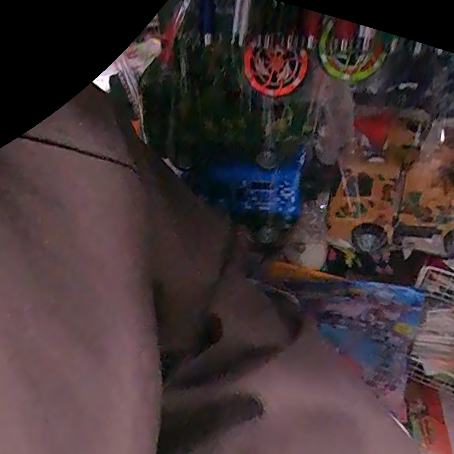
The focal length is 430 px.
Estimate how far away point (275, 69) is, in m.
0.284
